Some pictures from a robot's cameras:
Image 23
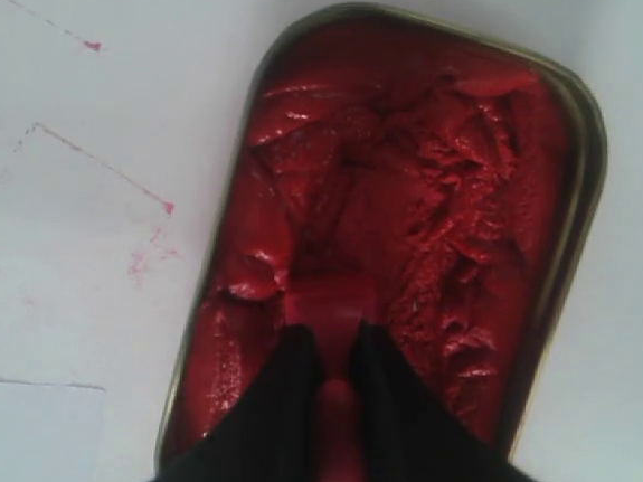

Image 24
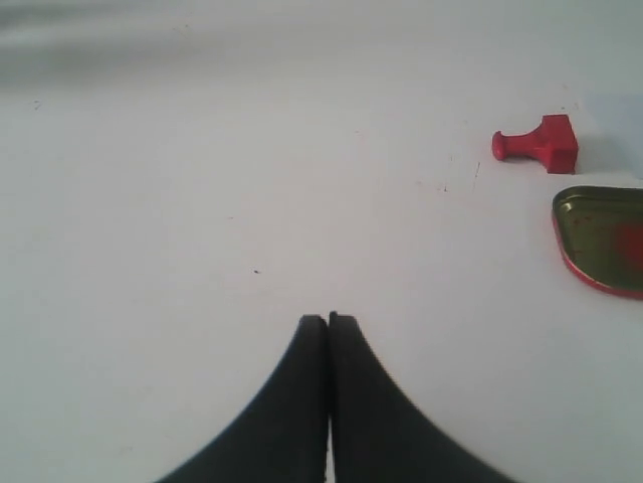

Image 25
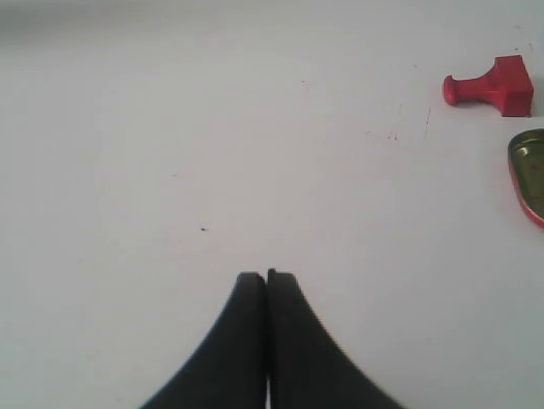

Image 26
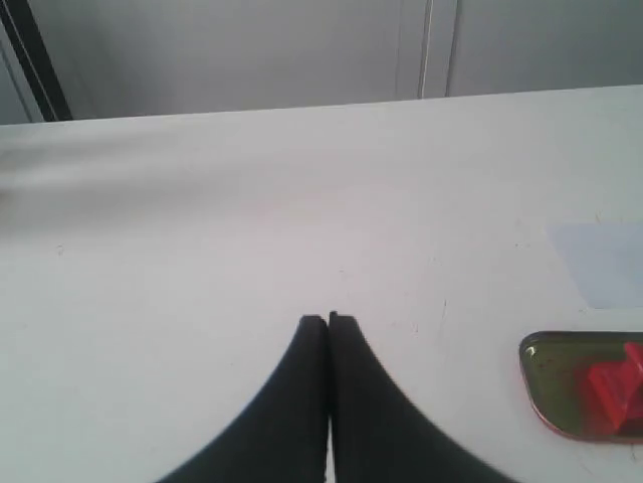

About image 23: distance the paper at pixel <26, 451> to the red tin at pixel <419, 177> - 12.6 cm
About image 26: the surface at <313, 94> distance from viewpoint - 90.9 cm
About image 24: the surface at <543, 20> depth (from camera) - 54.8 cm
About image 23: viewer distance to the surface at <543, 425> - 15.3 cm
